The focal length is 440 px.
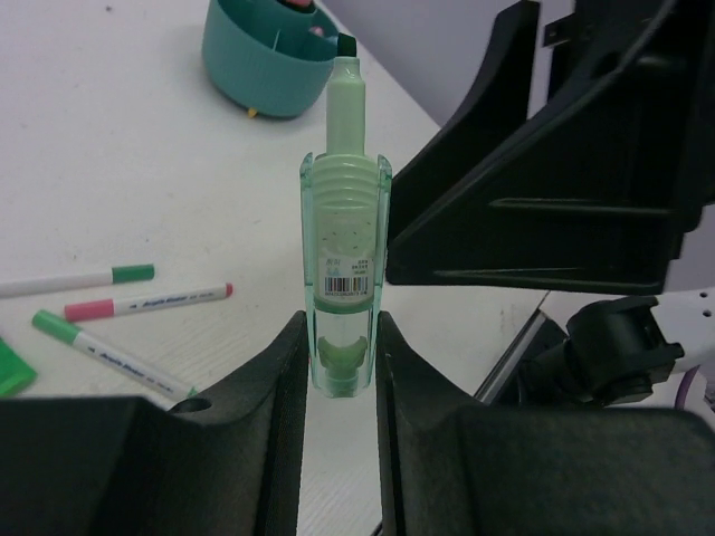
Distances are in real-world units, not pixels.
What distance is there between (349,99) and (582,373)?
15.09 inches

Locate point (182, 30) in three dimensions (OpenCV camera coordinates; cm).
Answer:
(-22.4, -29.6, 53.1)

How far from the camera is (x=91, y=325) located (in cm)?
31.3

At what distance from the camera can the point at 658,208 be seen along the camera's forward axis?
0.12 m

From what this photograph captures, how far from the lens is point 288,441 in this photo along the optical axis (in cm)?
9.2

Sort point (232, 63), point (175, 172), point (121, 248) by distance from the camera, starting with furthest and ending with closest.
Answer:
point (232, 63), point (175, 172), point (121, 248)

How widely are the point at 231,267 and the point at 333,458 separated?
0.606ft

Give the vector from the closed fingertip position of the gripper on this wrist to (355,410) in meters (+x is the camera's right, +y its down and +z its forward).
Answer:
(0.001, 0.095, 0.226)

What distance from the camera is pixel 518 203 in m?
0.12

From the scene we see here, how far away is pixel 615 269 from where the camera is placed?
0.434 ft

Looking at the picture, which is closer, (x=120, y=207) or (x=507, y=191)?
(x=507, y=191)

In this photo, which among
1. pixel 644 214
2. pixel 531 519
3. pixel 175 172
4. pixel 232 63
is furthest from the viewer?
pixel 232 63

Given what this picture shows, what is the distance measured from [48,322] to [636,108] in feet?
1.14

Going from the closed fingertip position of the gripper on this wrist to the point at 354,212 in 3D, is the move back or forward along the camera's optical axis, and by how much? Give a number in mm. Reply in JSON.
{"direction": "back", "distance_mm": 22}

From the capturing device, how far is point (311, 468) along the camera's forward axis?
33.2 cm

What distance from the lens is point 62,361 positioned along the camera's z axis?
0.29 m

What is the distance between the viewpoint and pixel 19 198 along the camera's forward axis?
0.34 meters

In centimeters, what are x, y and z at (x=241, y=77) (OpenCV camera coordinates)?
(-13.0, -20.6, 46.0)

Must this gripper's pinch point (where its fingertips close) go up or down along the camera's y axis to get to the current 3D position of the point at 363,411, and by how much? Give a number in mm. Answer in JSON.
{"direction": "down", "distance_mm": 97}

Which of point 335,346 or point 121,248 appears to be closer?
point 335,346

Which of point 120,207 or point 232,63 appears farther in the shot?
point 232,63

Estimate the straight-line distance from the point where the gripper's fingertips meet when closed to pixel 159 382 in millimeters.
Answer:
218

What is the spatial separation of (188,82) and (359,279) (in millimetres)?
459

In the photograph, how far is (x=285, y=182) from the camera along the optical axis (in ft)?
1.57

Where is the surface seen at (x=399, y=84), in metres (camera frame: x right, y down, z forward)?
(0.061, -0.324, 0.752)

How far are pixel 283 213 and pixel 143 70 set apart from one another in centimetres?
22.1
